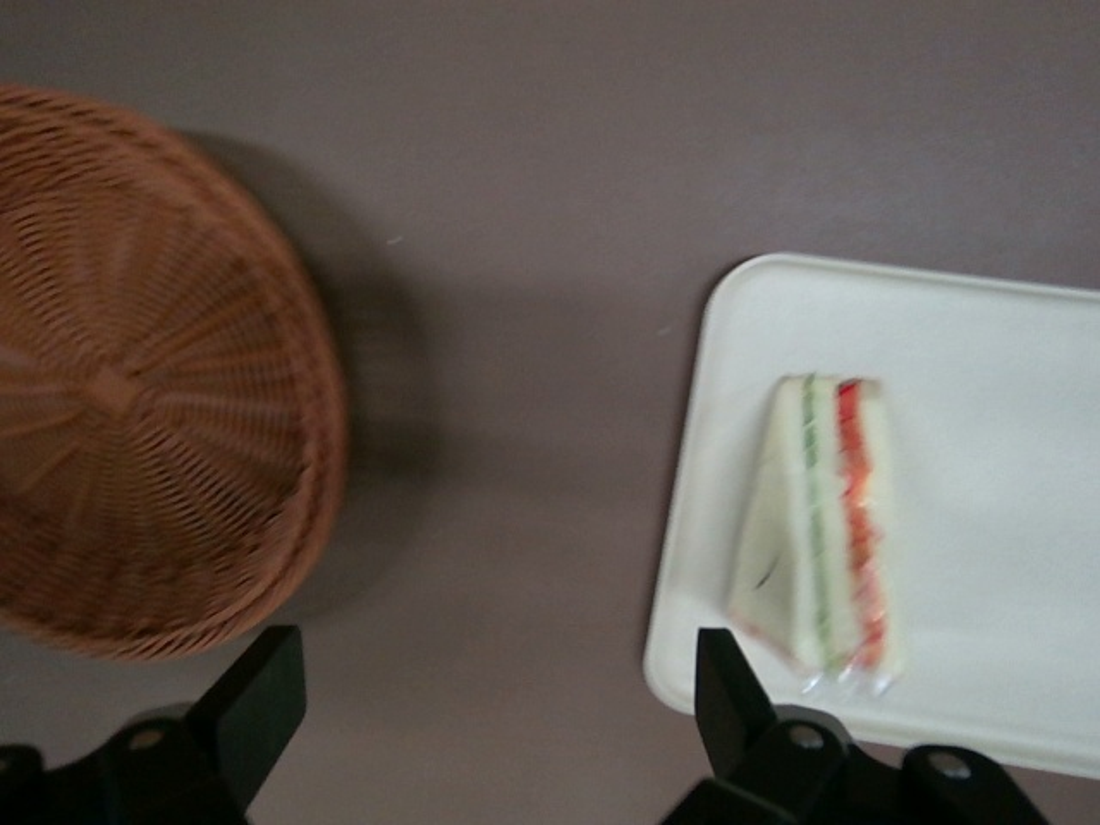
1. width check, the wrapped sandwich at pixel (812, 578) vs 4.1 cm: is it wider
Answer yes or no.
yes
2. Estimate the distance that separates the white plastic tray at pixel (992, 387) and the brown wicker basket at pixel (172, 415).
roughly 43.8 cm
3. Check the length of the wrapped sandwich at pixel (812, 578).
roughly 14.3 cm
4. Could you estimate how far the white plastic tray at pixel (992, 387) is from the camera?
roughly 33.6 cm
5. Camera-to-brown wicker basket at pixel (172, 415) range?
roughly 37.2 cm
